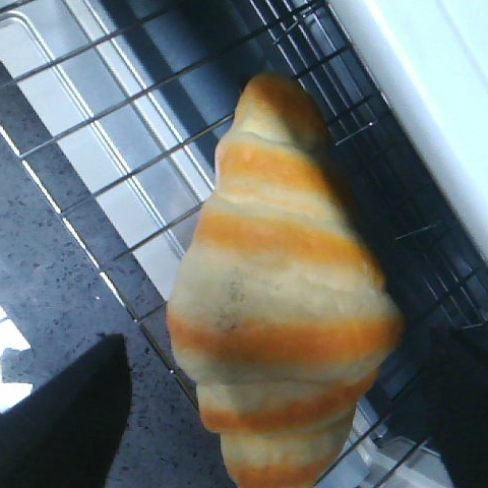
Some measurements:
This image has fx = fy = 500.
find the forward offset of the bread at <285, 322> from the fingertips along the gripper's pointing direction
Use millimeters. About 28 mm
